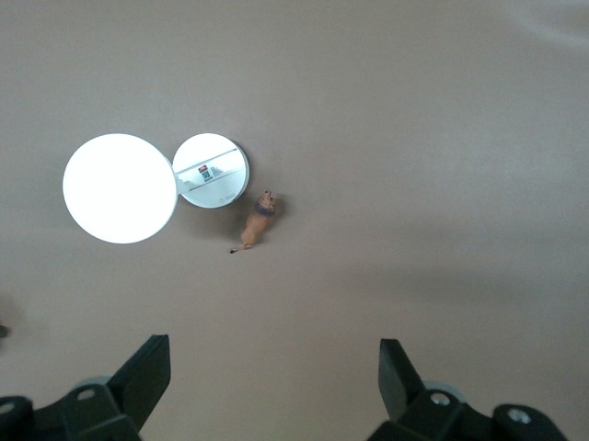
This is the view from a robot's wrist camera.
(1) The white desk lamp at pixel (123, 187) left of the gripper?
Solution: yes
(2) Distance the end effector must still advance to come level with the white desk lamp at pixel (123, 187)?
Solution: Approx. 22.3 centimeters.
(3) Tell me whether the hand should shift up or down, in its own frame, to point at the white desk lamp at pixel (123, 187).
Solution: Up.
